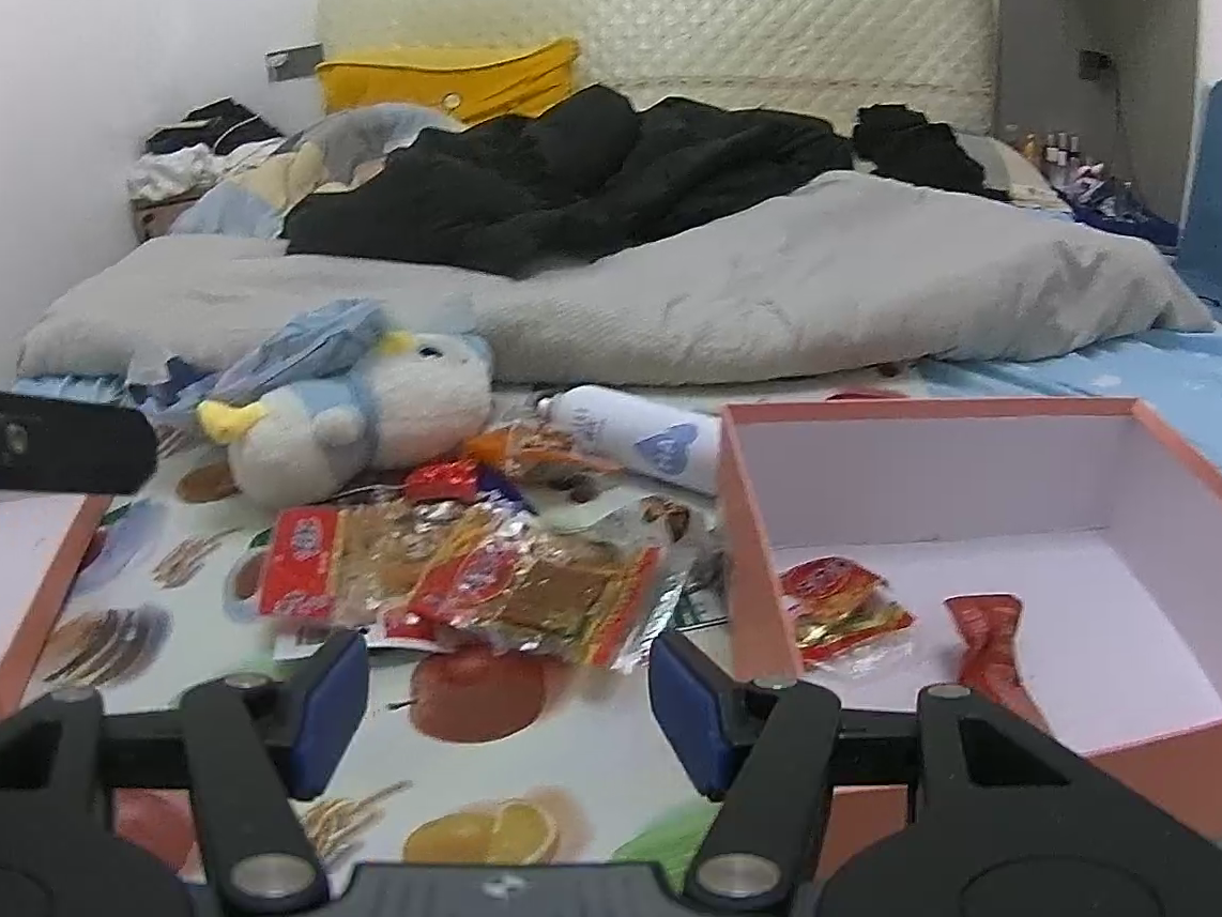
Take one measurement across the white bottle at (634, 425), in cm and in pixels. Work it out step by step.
Real size: about 5.5 cm
Endpoints: (622, 466), (643, 398)
Size in the image = sqrt((643 - 622)^2 + (466 - 398)^2) = 71 px
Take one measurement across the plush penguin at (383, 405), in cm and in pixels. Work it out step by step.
Real size: about 23.1 cm
Endpoints: (229, 464), (490, 366)
Size in the image = sqrt((490 - 229)^2 + (464 - 366)^2) = 279 px
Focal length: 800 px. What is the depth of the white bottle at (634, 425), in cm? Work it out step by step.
Distance = focal length * real size / size in the image = 800 * 5.5 / 71 = 62.0 cm
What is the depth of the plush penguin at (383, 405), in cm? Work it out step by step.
Distance = focal length * real size / size in the image = 800 * 23.1 / 279 = 66.2 cm
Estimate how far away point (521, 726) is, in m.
0.427
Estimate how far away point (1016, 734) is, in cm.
7.2
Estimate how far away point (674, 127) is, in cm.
103.6
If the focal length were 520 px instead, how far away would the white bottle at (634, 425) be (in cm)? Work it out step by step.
Distance = focal length * real size / size in the image = 520 * 5.5 / 71 = 40.3 cm
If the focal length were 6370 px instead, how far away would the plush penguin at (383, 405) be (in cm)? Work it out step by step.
Distance = focal length * real size / size in the image = 6370 * 23.1 / 279 = 527.4 cm
